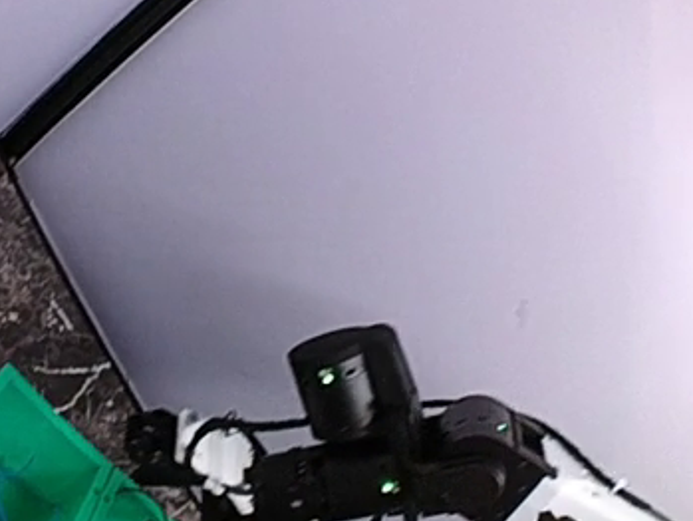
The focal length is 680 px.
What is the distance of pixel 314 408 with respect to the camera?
0.423 meters

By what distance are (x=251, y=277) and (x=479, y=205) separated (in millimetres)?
259

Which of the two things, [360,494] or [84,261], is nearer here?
[360,494]

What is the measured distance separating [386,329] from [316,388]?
2.32 inches

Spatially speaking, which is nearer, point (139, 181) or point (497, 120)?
point (497, 120)

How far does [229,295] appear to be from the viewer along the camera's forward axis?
0.755 metres

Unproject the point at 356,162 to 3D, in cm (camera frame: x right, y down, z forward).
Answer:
(1.1, -10.2, 70.7)

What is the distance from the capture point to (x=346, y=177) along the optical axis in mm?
711

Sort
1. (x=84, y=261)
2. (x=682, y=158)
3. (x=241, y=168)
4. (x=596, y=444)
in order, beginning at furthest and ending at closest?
(x=84, y=261)
(x=241, y=168)
(x=596, y=444)
(x=682, y=158)

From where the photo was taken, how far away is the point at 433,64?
26.65 inches

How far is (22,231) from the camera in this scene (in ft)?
2.274

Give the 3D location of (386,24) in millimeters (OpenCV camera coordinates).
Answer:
(46, -244, 687)

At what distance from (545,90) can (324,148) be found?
0.780 ft

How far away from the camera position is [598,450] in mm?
662

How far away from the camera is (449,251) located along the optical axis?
0.689 m

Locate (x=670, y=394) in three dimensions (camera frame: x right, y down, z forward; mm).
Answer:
(333, 138, 639)

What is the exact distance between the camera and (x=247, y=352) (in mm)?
755

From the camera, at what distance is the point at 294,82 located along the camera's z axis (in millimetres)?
717

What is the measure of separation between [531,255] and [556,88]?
167 mm

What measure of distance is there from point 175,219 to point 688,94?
57.3 centimetres

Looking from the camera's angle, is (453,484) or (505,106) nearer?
(453,484)

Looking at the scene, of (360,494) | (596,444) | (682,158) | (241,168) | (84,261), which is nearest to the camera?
(360,494)

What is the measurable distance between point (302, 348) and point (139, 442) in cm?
11.9
